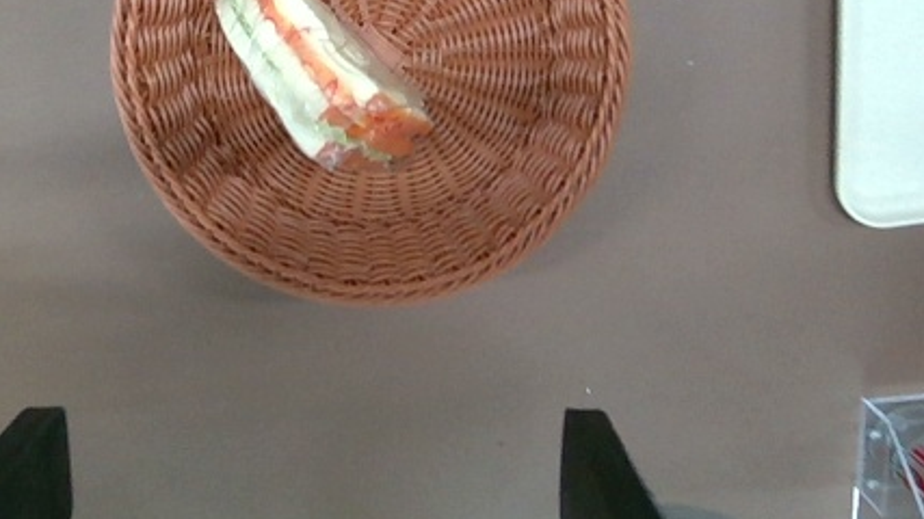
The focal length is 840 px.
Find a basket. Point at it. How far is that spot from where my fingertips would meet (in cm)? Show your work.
Where the fingertips would meet: pixel (322, 422), depth ≈ 16.3 cm
Basket: pixel (542, 59), depth ≈ 51.5 cm
Ahead = object depth - fingertip depth = 51.5 - 16.3 = 35.2 cm
Right of the fingertips ≈ 10.9 cm
Down from the fingertips ≈ -11.0 cm
Distance = √(ahead² + right² + down²) = √(35.2² + 10.9² + (-11.0)²) = 38.5 cm
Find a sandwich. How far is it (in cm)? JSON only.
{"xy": [314, 68], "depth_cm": 42.1}
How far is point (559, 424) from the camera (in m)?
0.592
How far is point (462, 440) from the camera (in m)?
0.594
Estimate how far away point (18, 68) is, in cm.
52.6
